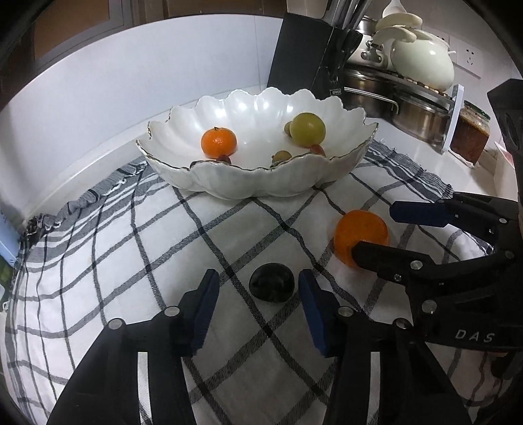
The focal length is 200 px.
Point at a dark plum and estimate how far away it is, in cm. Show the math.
Location: (271, 286)
Edge pixels: (268, 302), (276, 262)
Apparent span = √((276 − 268)² + (302 − 262)²) = 41 px
Physical span ≈ 2.7 cm
Distance from the camera = focal length × physical span / apparent span = 200 × 2.7 / 41 = 13.2 cm
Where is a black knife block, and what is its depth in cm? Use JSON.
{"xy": [311, 59], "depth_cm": 24.7}
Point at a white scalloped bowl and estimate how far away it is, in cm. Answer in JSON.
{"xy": [261, 183], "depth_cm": 14.6}
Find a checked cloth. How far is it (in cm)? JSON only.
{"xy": [131, 262], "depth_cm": 15.9}
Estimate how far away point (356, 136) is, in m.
0.20
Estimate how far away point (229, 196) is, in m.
0.17
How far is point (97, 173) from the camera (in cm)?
25.3
